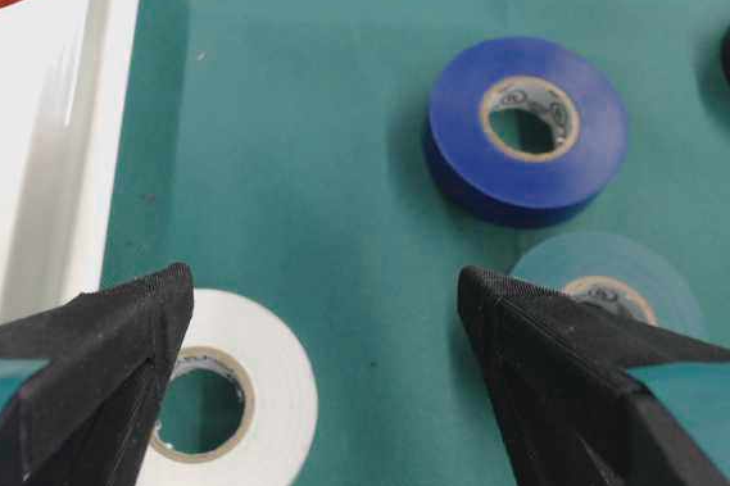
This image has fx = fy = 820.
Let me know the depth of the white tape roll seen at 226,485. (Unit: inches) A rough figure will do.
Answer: about 10 in
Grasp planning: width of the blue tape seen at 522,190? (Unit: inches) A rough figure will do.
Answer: about 3 in
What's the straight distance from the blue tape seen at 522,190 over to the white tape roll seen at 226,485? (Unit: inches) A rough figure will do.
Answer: about 6 in
